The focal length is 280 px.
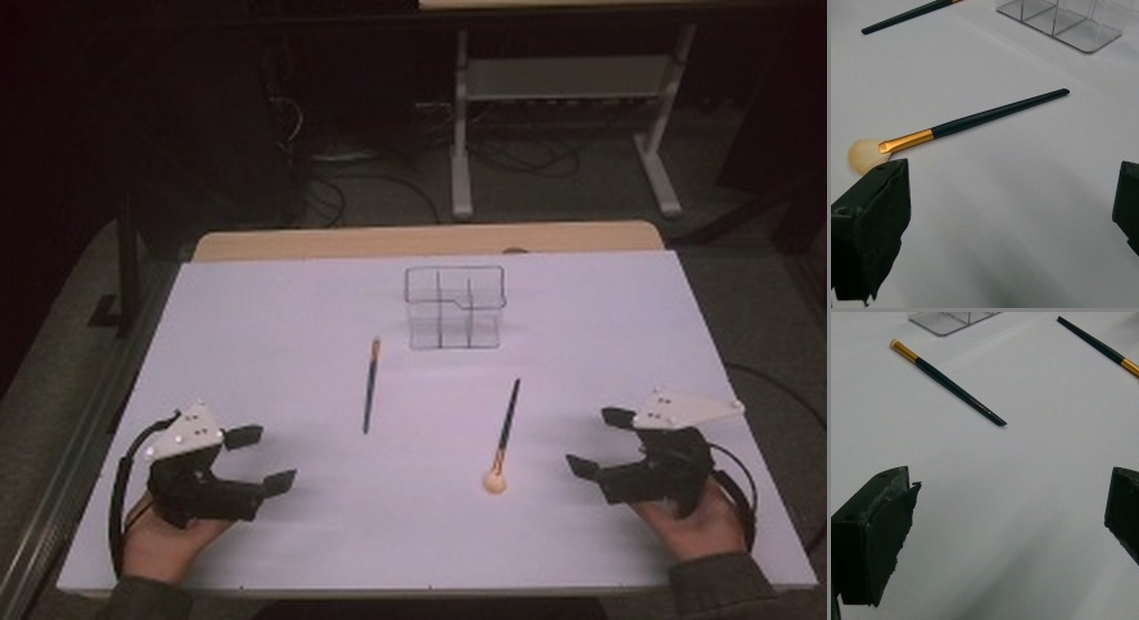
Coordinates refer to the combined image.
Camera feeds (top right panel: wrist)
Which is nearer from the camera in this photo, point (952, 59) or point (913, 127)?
point (913, 127)

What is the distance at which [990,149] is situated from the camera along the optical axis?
185 millimetres

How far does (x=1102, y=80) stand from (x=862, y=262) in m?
0.222

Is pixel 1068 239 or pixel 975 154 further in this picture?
pixel 975 154

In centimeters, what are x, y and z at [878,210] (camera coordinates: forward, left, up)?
(6.9, 2.7, -1.4)

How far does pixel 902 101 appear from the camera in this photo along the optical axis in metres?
0.221

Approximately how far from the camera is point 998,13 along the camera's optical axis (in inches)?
12.18

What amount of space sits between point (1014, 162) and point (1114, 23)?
0.627ft

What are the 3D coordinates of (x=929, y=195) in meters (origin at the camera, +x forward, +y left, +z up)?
(0.165, 0.033, -0.025)

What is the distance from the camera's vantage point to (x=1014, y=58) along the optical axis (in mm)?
252

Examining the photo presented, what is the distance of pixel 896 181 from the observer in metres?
0.081

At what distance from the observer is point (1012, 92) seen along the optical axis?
0.726 feet

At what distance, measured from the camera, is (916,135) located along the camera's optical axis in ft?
0.611

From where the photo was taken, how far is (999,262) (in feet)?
0.455

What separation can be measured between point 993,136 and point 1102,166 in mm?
73

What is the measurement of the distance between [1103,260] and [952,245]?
3.00 inches

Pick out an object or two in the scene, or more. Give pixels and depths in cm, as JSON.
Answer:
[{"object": "fan brush", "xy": [970, 124], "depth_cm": 19.7}]

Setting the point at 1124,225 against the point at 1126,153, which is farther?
the point at 1126,153
